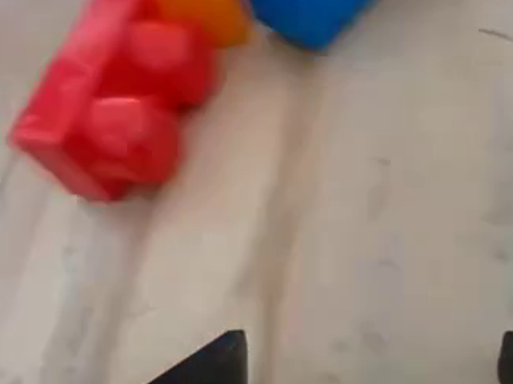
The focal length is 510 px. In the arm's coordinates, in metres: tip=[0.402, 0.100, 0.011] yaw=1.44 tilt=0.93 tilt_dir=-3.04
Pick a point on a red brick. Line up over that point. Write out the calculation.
Red brick: at (109, 115)
Spot straight below the gripper: (384, 361)
Error right in the image ≈ -0.071 m
Error up in the image ≈ 0.070 m
Image right, in the arm's axes = (cos(yaw), sin(yaw)) = (cos(1.44), sin(1.44)) = (0.130, 0.991)
Image up, in the arm's axes = (-sin(yaw), cos(yaw)) = (-0.991, 0.130)
Move = error right × image right + error up × image up = -0.071 × (0.130, 0.991) + 0.070 × (-0.991, 0.130) = (-0.079, -0.061) m
New position = tip + move = (0.402, 0.100) + (-0.079, -0.061) = (0.323, 0.039) m
Length of the move = √((-0.079)² + (-0.061)²) = 0.100 m
Lined up before moving (within 0.02 m)? 0.100 ≥ 0.02, so no
